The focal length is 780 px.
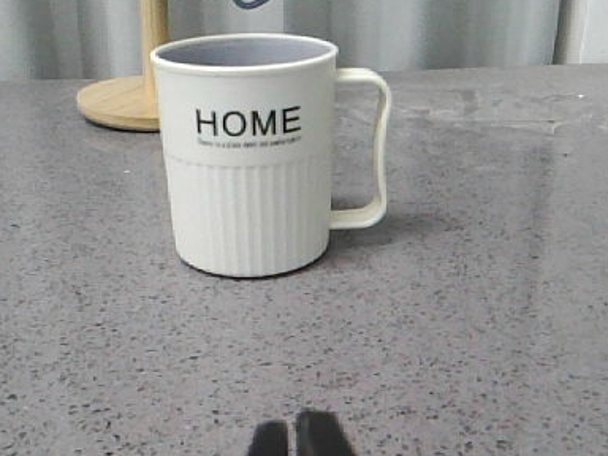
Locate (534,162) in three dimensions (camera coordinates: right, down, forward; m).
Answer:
(0.148, -0.042, 0.510)

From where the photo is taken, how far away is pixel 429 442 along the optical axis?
0.825 feet

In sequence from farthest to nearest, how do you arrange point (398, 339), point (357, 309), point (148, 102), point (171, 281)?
point (148, 102)
point (171, 281)
point (357, 309)
point (398, 339)

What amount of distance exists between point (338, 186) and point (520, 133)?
0.557 ft

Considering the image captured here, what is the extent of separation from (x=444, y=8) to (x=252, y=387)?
600mm

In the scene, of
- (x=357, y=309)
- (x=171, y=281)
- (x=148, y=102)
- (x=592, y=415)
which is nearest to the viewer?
(x=592, y=415)

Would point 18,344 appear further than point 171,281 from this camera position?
No

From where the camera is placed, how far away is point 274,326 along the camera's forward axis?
319 millimetres

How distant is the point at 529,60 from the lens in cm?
79.6

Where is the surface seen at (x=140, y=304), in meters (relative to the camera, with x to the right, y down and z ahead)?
(-0.071, 0.033, 0.336)

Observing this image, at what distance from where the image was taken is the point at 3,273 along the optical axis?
362 millimetres

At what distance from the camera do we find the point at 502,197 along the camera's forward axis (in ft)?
1.49

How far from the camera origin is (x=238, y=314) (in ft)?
1.08

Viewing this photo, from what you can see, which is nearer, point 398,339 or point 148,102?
point 398,339

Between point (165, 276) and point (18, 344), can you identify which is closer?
point (18, 344)

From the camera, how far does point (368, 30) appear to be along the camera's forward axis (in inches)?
31.69

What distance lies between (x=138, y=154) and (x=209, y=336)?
0.25m

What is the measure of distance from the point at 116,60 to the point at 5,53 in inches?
4.10

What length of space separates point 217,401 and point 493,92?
48.8 centimetres

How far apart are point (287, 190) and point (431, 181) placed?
0.16 metres

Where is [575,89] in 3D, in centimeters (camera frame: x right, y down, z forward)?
(23.3, -11.8, 68.6)

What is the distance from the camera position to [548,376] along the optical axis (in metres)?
0.29

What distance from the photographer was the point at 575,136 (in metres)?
0.56
